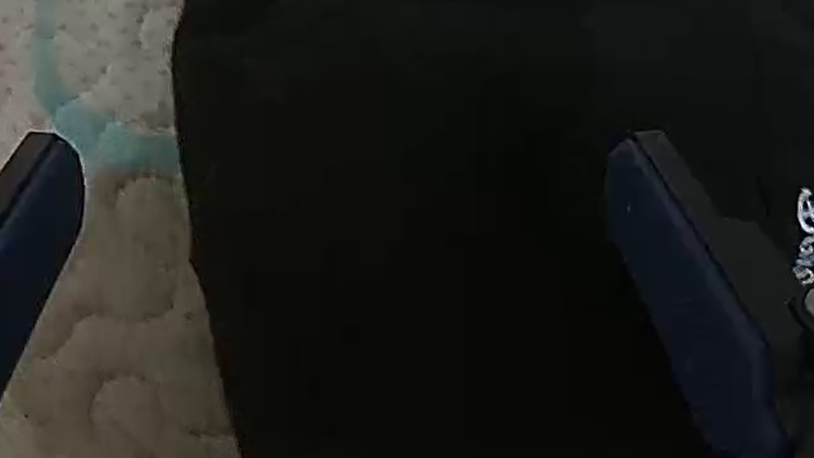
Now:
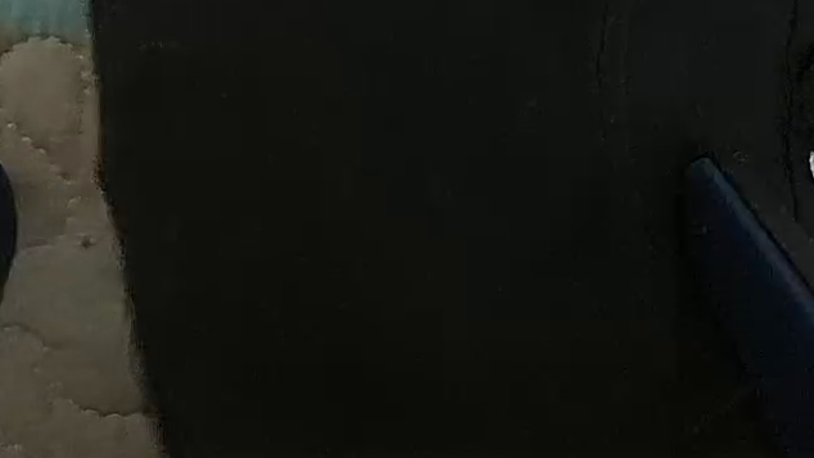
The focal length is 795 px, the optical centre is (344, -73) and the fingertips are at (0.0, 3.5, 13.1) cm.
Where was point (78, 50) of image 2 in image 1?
[173, 184]
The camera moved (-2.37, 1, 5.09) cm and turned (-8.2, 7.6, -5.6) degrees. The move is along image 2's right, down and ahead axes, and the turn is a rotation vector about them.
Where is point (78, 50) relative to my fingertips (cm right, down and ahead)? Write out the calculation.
In image 1: (173, 184)
Lens distortion: noticeable, but triangulation still works here
Without the rotation = (173, 184) rotated by (8.2, -7.6, 5.6) degrees = (47, 48)
Shift in x = 47 - 78 = -31 px
Pixels from centre = 47 - 344 = -297 px
Depth = (focal length * move right - pixels from centre * move ahead) / shift = (795 * (-2.37) - (-297) * 5.09) / (-31) = (-1884.15 - (-1511.73)) / (-31) = -372.42 / (-31) = 12.0 cm
Right of the camera ~ -4.2 cm
Down from the camera ~ 1.9 cm
Offset = (right, down, depth) - fingertips = (-4.2, 1.9, 12.0) - (0.0, 3.5, 13.1) = (-4.2, -1.6, -1.1) cm
Is that point where the fingertips would close? maybe
